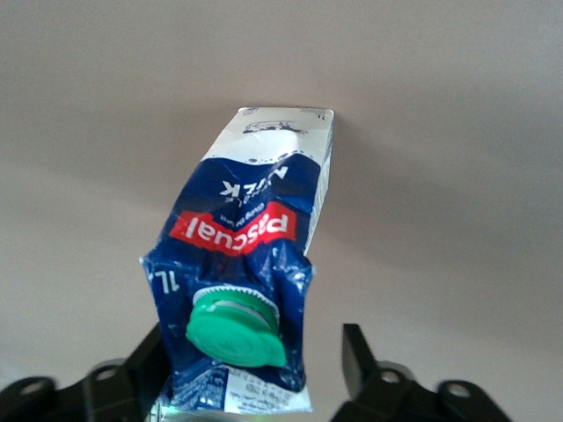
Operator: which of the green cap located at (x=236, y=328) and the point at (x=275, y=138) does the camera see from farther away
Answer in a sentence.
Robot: The point at (x=275, y=138) is deeper.
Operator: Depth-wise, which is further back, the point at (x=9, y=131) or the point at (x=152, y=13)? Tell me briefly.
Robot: The point at (x=9, y=131), by depth.
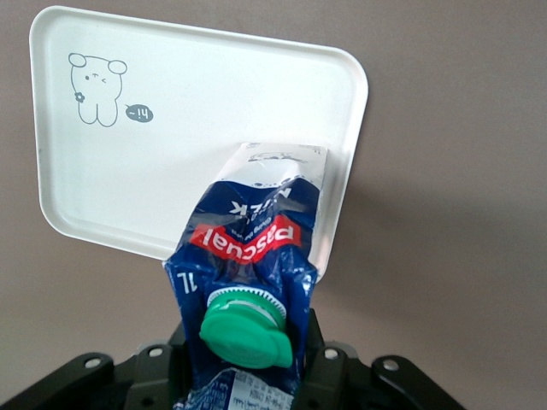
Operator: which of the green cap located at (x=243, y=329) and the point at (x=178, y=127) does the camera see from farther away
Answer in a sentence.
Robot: The point at (x=178, y=127) is deeper.
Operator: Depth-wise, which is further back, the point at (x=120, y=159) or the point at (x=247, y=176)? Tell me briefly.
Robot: The point at (x=120, y=159), by depth.
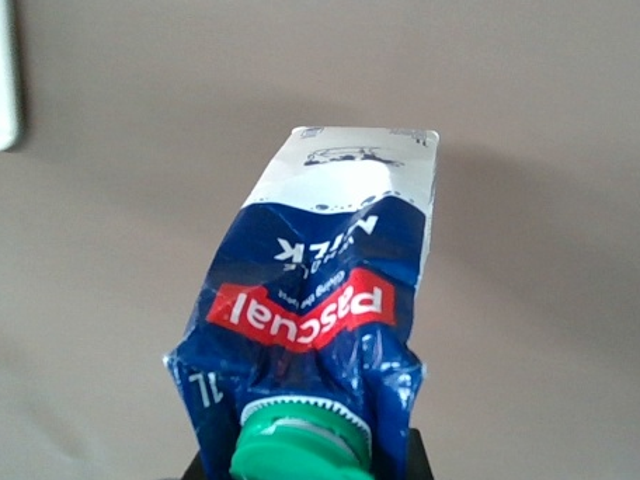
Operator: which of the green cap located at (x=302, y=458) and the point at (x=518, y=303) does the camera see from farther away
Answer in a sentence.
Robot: The point at (x=518, y=303) is deeper.
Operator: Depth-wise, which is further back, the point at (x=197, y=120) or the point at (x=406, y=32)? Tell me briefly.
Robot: The point at (x=197, y=120), by depth.
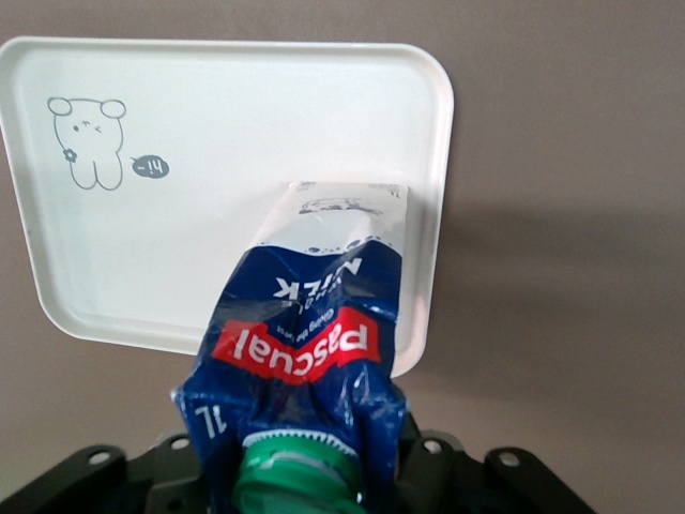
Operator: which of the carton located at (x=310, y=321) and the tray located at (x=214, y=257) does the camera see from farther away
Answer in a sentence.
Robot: The tray is deeper.
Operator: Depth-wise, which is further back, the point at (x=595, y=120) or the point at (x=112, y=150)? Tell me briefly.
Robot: The point at (x=112, y=150), by depth.
